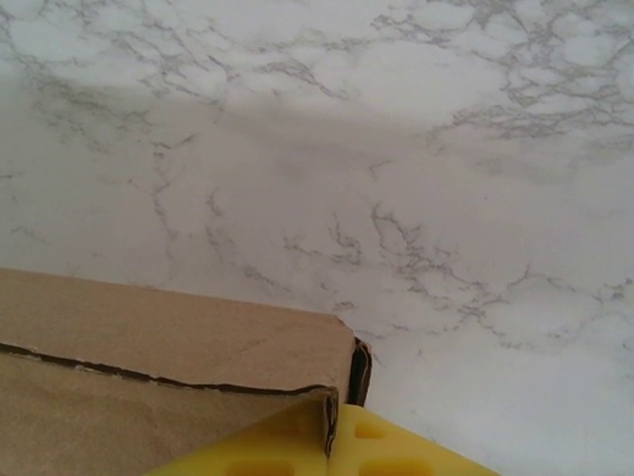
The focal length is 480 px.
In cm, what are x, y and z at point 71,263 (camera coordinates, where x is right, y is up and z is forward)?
(-15.2, -1.6, 29.8)

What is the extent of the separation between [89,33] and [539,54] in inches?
12.18

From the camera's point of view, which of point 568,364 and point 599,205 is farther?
point 599,205

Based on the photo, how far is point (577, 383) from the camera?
24.8 cm

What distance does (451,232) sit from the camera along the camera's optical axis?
0.913 ft

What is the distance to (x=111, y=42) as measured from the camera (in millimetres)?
343

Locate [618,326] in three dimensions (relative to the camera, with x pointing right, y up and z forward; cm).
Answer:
(16.3, -4.8, 25.4)

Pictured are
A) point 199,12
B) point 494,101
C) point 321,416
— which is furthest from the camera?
point 199,12

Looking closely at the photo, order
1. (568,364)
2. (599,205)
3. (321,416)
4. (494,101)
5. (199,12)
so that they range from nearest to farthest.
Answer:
1. (321,416)
2. (568,364)
3. (599,205)
4. (494,101)
5. (199,12)

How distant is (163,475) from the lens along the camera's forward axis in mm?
65

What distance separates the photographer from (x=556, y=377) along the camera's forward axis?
250 mm

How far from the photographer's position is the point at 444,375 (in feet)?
0.84

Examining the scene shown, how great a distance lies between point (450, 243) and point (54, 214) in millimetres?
248

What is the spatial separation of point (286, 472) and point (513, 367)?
0.714 feet

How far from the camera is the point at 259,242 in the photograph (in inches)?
11.37

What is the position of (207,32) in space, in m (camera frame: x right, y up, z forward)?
(-0.076, 0.143, 0.337)

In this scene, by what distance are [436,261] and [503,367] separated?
0.221 ft

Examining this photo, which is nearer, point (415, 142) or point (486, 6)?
point (415, 142)

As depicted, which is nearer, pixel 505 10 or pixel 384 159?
pixel 384 159

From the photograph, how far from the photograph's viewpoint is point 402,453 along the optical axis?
0.07 m

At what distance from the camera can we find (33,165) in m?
0.32

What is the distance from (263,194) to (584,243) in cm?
18.9

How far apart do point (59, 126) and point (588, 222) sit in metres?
0.34
